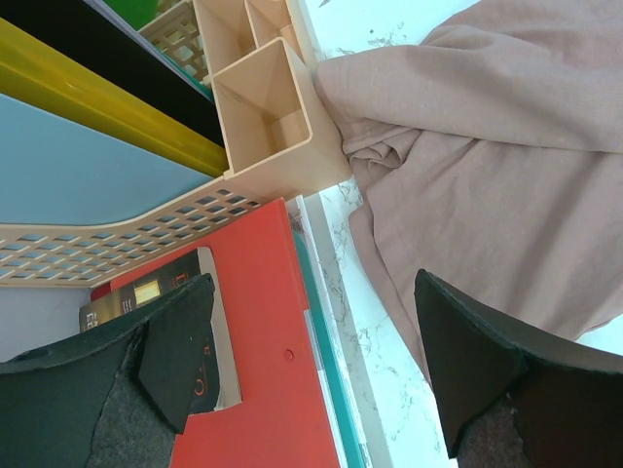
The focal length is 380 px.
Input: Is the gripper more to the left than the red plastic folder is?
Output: No
